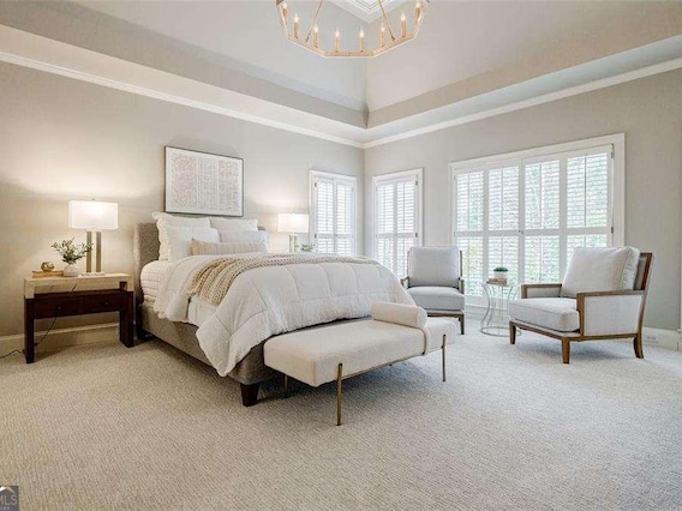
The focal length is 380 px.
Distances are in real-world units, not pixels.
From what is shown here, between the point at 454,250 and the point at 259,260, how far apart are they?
3093mm

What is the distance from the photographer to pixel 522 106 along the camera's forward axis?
16.0 feet

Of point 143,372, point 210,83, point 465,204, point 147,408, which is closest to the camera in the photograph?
point 147,408

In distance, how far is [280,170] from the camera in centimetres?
563

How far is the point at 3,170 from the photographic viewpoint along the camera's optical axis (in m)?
3.42

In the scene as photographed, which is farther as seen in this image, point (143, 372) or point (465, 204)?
point (465, 204)

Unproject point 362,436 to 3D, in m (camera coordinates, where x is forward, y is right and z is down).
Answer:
(1.99, 0.11, 0.94)

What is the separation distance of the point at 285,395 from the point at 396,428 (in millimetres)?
798

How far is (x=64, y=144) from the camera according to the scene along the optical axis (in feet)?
12.3

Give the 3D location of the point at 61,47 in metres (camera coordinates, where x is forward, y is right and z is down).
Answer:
(3.37, -2.55, -1.90)

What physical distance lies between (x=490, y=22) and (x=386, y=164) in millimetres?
2539

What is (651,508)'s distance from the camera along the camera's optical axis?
1476 millimetres

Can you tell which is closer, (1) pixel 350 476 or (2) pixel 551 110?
(1) pixel 350 476

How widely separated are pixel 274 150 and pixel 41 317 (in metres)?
3.54

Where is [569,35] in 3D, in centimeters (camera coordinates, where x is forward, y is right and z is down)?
(398, 233, -225)

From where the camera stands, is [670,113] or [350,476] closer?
[350,476]

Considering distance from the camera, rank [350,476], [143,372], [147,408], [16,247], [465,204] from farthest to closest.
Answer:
1. [465,204]
2. [16,247]
3. [143,372]
4. [147,408]
5. [350,476]

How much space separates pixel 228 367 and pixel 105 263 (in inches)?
103

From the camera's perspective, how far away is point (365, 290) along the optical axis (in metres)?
3.10

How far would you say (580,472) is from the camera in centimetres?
170

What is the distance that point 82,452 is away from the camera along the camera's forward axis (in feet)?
5.82

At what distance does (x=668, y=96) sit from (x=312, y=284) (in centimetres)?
401

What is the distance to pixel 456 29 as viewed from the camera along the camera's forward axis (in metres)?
4.54
